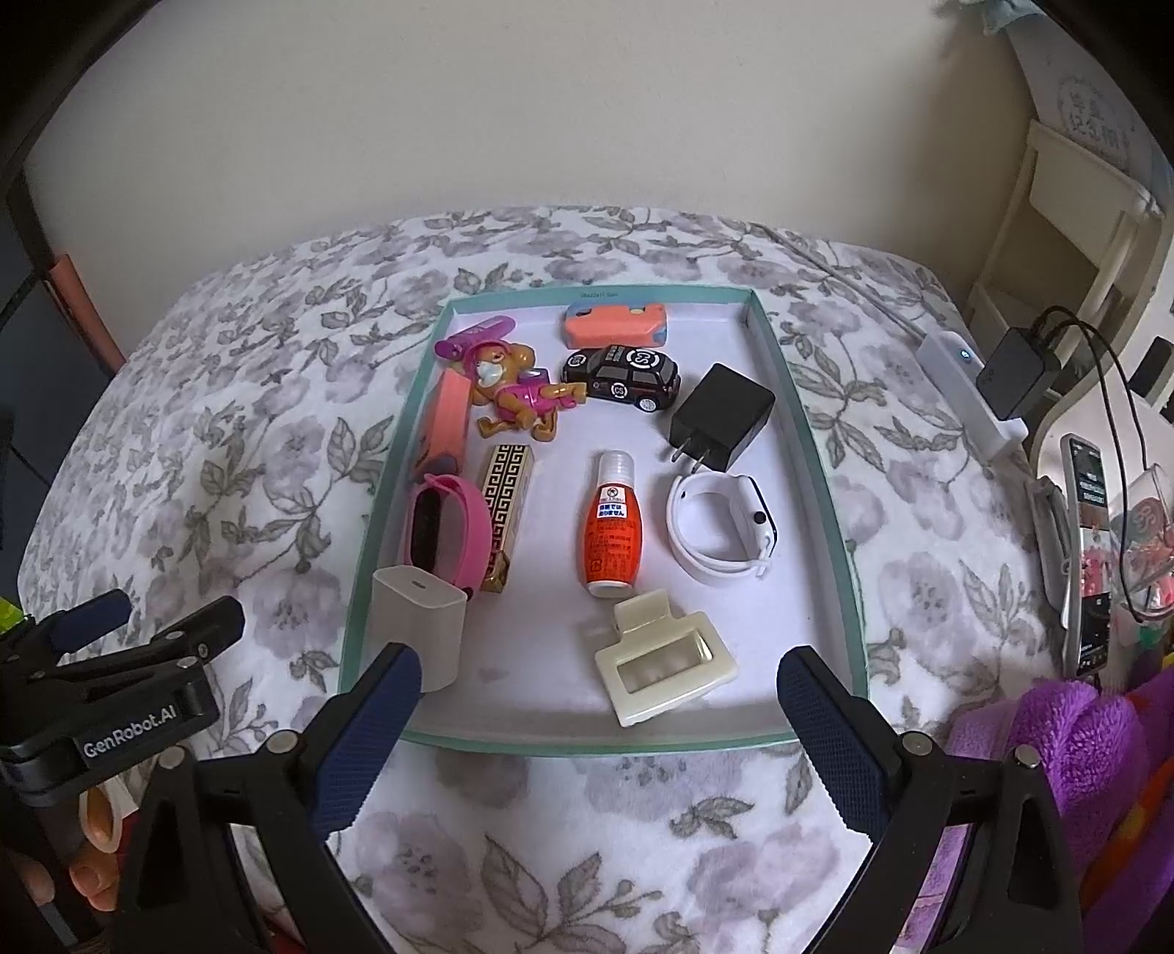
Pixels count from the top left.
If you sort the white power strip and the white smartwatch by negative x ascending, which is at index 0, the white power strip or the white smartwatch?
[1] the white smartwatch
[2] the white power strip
2

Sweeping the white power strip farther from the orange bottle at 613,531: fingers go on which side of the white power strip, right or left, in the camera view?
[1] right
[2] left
2

